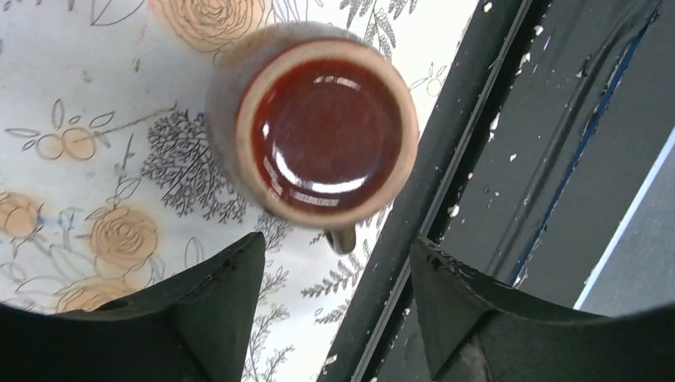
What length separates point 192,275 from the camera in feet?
0.32

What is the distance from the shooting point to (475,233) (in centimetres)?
20.2

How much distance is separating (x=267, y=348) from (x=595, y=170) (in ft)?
0.70

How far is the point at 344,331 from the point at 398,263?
49mm

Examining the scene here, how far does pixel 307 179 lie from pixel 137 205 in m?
0.11

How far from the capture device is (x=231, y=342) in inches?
4.11

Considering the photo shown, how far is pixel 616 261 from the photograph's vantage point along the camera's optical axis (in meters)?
0.23

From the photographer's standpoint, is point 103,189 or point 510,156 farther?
point 510,156

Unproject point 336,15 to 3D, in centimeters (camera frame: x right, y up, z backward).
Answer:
(0.0, 7.5, -15.3)

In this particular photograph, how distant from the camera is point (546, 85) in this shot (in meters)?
0.19

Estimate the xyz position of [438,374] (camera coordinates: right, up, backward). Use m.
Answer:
(0.030, -0.054, -0.104)

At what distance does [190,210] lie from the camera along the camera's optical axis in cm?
15.9

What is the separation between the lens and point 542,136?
19.5cm

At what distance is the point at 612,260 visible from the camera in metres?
0.23

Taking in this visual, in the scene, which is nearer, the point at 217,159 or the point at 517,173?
the point at 217,159

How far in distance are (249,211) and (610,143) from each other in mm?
209

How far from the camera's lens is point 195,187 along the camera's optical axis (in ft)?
0.52

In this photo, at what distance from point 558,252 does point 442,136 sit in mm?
113

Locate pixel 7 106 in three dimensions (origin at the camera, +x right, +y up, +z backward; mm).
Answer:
(-123, 31, -132)

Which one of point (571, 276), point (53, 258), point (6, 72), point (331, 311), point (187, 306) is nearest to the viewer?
point (187, 306)

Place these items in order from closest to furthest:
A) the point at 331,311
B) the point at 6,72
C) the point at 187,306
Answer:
1. the point at 187,306
2. the point at 6,72
3. the point at 331,311

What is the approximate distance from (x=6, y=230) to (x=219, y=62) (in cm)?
10.9

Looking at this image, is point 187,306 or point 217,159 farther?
point 217,159
